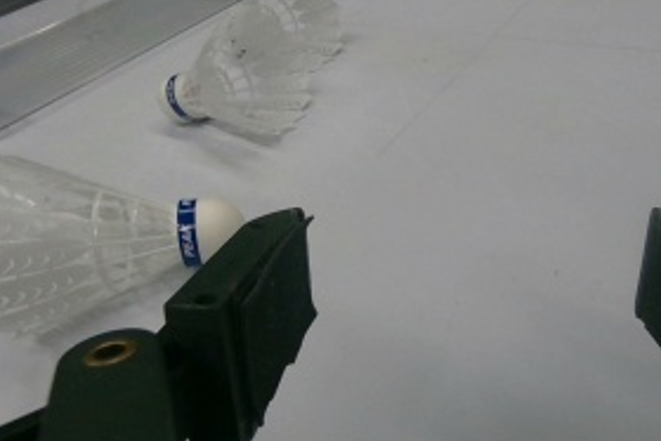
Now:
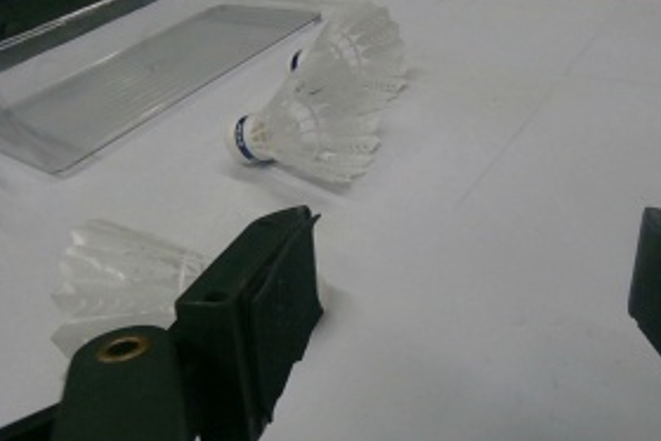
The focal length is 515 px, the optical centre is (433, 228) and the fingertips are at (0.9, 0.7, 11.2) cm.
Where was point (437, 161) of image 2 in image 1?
[366, 115]
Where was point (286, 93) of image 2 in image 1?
[219, 52]
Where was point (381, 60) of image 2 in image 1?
[317, 25]
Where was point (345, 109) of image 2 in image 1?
[278, 68]
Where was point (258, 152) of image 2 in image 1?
[190, 109]
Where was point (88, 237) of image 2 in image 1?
out of view
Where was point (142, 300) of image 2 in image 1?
[53, 227]
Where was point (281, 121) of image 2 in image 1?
[212, 79]
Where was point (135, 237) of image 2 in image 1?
[50, 172]
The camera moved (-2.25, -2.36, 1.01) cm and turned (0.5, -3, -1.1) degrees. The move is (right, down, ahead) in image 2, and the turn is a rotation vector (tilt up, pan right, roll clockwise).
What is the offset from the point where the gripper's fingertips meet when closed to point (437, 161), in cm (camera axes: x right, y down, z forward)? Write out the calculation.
Same point in image 1: (366, 115)
Lens distortion: small
Without the rotation = (366, 115) rotated by (-0.5, 3, 1.1) degrees = (395, 119)
Parallax in x = 395 - 437 = -42 px
Pixels from centre = 395 - 433 = -38 px
Depth = (focal length * move right - pixels from centre * move ahead) / parallax = (515 * (-2.25) - (-38) * 1.01) / (-42) = (-1158.75 - (-38.38)) / (-42) = -1120.37 / (-42) = 26.7 cm
Right of the camera = (x - centre x) * depth / focal length = (437 - 433) * 26.7 / 515 = 0.2 cm
Down from the camera = (y - centre y) * depth / focal length = (161 - 228) * 26.7 / 515 = -3.5 cm
Offset = (right, down, depth) - fingertips = (0.2, -3.5, 26.7) - (0.9, 0.7, 11.2) = (-0.7, -4.2, 15.5) cm
If I closed now, would that point be between the fingertips? no
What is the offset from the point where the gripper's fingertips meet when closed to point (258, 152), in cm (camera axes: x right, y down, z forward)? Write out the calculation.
Same point in image 1: (190, 109)
Lens distortion: small
Without the rotation = (190, 109) rotated by (-0.5, 3, 1.1) degrees = (225, 112)
Parallax in y = 112 - 152 = -40 px
Pixels from centre = 112 - 228 = -116 px
Depth = (focal length * move down - pixels from centre * move ahead) / parallax = (515 * (-2.36) - (-116) * 1.01) / (-40) = (-1215.4 - (-117.16)) / (-40) = -1098.24 / (-40) = 27.5 cm
Right of the camera = (x - centre x) * depth / focal length = (258 - 433) * 27.5 / 515 = -9.3 cm
Down from the camera = (y - centre y) * depth / focal length = (152 - 228) * 27.5 / 515 = -4.1 cm
Offset = (right, down, depth) - fingertips = (-9.3, -4.1, 27.5) - (0.9, 0.7, 11.2) = (-10.2, -4.8, 16.3) cm
If I closed now, would that point be between the fingertips? no
